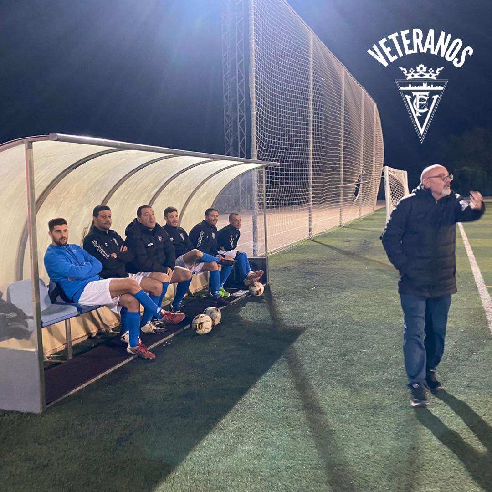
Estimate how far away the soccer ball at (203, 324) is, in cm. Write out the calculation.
Edge pixels: (191, 324), (213, 324)
True size ≈ 23.0 cm
Size in pixels = 213 - 191 = 22 px
Focal length ≈ 480 px
Depth = focal length · true size / size in pixels = 480 · 23.0 / 22 = 501.8 cm
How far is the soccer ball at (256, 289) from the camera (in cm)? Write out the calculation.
Edge pixels: (248, 289), (264, 289)
True size ≈ 21.9 cm
Size in pixels = 264 - 248 = 16 px
Depth = focal length · true size / size in pixels = 480 · 21.9 / 16 = 657.0 cm
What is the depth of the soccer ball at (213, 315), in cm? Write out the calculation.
Edge pixels: (207, 307), (219, 323)
True size ≈ 22.2 cm
Size in pixels = √((219 - 207)² + (323 - 307)²) = 20 px
Depth = focal length · true size / size in pixels = 480 · 22.2 / 20 = 532.8 cm
